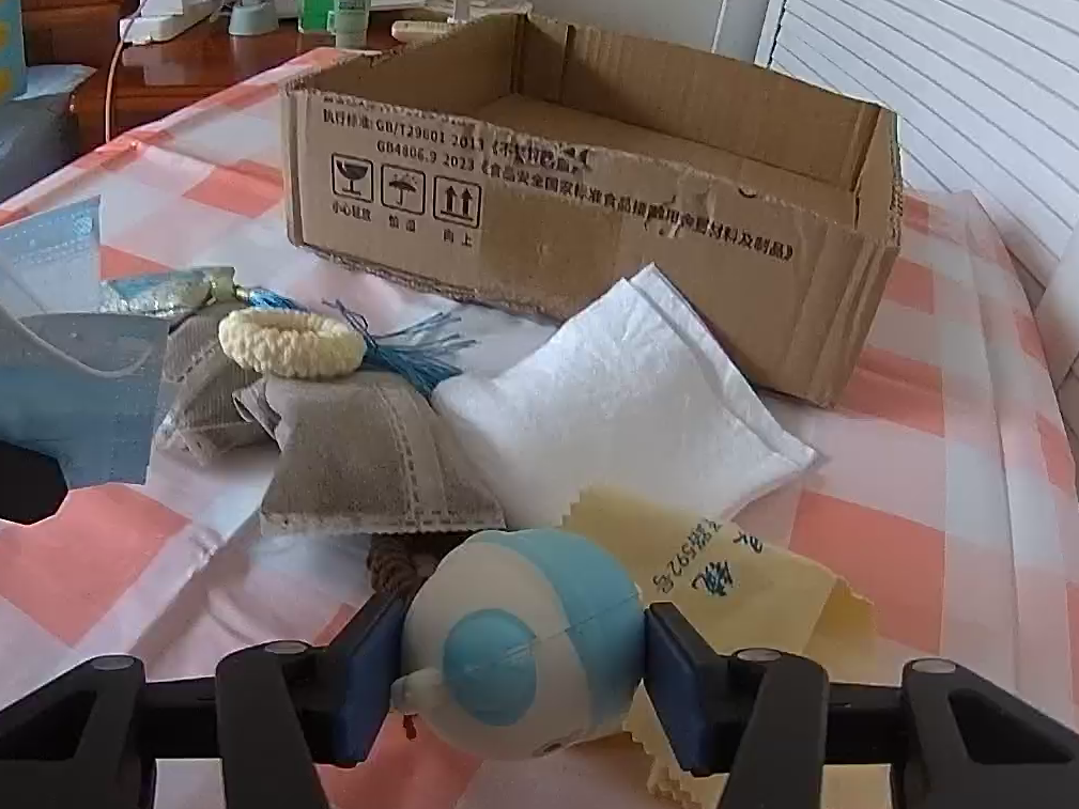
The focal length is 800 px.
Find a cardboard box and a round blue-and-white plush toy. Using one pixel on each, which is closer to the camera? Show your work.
Cardboard box: pixel (519, 164), depth ≈ 28.5 cm
Round blue-and-white plush toy: pixel (525, 636), depth ≈ 11.7 cm
Compare the depths: 11.7 < 28.5
Closer to the camera: round blue-and-white plush toy
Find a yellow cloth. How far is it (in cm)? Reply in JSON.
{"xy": [739, 588], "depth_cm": 18.5}
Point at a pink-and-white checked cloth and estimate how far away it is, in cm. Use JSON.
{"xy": [940, 492], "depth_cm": 27.2}
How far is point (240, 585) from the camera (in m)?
0.212
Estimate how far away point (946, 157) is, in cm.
58.9
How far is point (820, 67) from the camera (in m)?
0.833
